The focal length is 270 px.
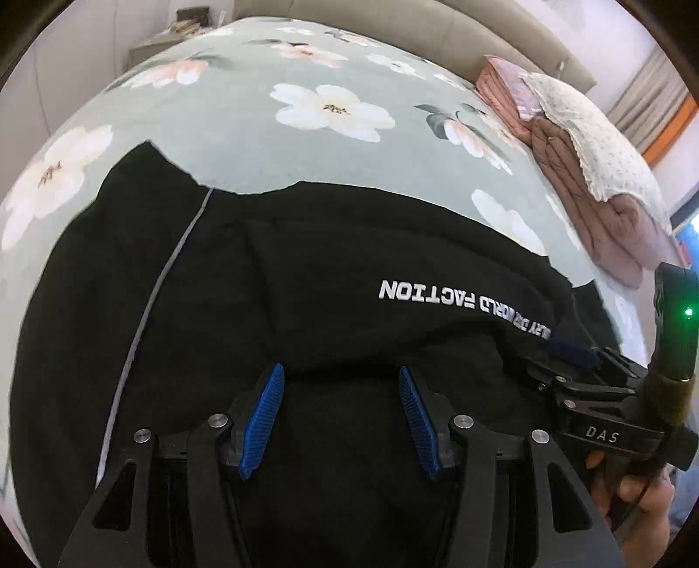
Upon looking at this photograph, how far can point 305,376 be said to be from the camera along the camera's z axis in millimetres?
123

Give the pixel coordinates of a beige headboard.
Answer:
(437, 31)

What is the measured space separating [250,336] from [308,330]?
2.8cm

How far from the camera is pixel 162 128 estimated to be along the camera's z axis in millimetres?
209

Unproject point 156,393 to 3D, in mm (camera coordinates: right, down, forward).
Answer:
(-89, 46, 99)

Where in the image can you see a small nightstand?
(174, 34)

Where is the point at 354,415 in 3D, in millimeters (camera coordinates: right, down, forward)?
(5, 55, 117)

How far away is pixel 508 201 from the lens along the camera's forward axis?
14.20 inches

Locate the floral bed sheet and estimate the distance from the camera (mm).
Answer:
(245, 130), 240 mm

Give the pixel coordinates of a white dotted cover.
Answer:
(610, 151)

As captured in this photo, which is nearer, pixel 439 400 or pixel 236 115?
pixel 439 400

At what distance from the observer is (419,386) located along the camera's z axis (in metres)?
0.097

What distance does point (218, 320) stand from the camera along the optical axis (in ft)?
0.406

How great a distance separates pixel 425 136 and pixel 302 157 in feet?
0.772

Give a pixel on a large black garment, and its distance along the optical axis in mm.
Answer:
(305, 271), 136 mm

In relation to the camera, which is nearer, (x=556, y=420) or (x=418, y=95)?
(x=556, y=420)

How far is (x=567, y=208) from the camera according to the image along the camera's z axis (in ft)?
1.738

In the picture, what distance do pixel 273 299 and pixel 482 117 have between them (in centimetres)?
83.8

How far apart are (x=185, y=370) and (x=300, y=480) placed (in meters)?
0.073

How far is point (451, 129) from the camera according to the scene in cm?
42.1

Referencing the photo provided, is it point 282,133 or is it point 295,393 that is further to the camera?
point 282,133

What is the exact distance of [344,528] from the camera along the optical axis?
8.5cm
